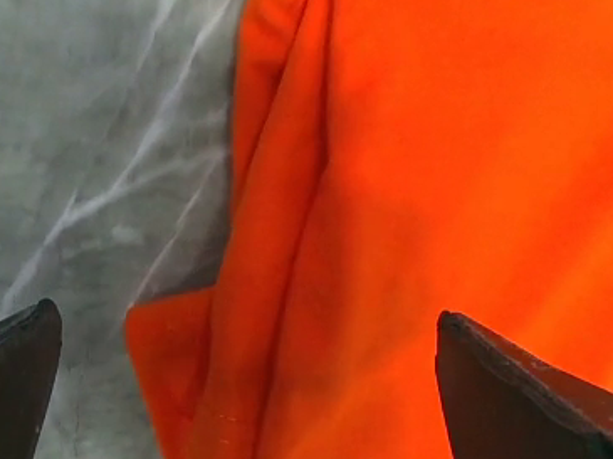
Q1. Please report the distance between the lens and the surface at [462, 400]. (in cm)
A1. It's 12.9 cm away.

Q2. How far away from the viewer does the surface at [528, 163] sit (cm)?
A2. Roughly 19.7 cm from the viewpoint.

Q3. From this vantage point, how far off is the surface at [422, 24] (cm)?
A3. I'd estimate 17.1 cm.

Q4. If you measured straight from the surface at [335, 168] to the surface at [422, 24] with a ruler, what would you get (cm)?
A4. The distance is about 4.4 cm.

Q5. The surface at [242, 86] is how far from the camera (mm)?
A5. Roughly 171 mm.

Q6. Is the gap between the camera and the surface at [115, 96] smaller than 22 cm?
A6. Yes.

